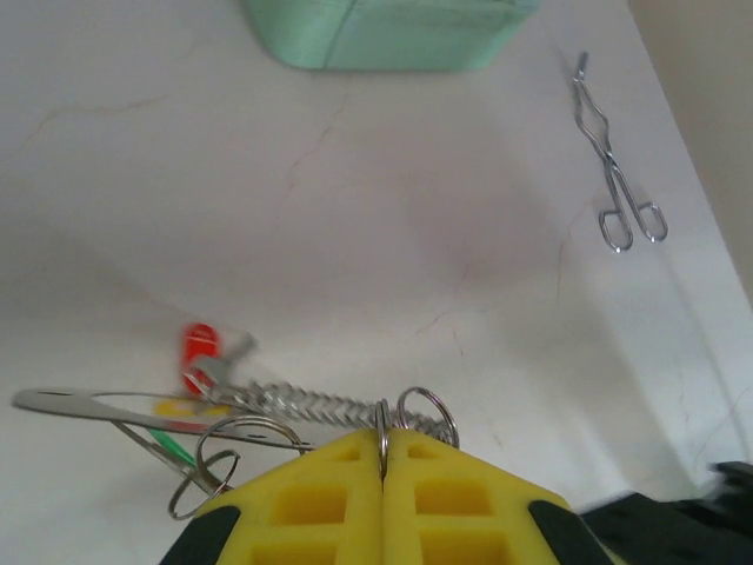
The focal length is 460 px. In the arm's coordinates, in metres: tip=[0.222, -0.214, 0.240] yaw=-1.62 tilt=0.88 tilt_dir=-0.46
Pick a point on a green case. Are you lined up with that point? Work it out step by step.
Green case: pixel (388, 30)
Where the gripper would land if lowered vertically: (226, 448)
Gap right in the picture ≈ 0.084 m
Gap up in the picture ≈ 0.312 m
Picture right, in the arm's axes = (cos(yaw), sin(yaw)) = (cos(-1.62), sin(-1.62)) = (-0.049, -0.999)
Picture up, in the arm's axes = (-sin(yaw), cos(yaw)) = (0.999, -0.049)
Move = gap right × picture right + gap up × picture up = 0.084 × (-0.049, -0.999) + 0.312 × (0.999, -0.049) = (0.308, -0.099) m
Target = tip + move = (0.222, -0.214) + (0.308, -0.099) = (0.530, -0.313) m
Length of the move = √(0.308² + (-0.099)²) = 0.324 m
Lined up (within 0.02 m)? 0.324 ≥ 0.02, so no
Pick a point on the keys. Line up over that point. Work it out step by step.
Keys: pixel (194, 353)
Where the gripper would land if lowered vertically: (226, 448)
Gap right in the picture ≈ -0.025 m
Gap up in the picture ≈ 0.057 m
Picture right, in the arm's axes = (cos(yaw), sin(yaw)) = (cos(-1.62), sin(-1.62)) = (-0.049, -0.999)
Picture up, in the arm's axes = (-sin(yaw), cos(yaw)) = (0.999, -0.049)
Move = gap right × picture right + gap up × picture up = -0.025 × (-0.049, -0.999) + 0.057 × (0.999, -0.049) = (0.058, 0.022) m
Target = tip + move = (0.222, -0.214) + (0.058, 0.022) = (0.280, -0.192) m
Length of the move = √(0.058² + 0.022²) = 0.062 m
Lined up before the move (within 0.02 m)? 0.062 ≥ 0.02, so no
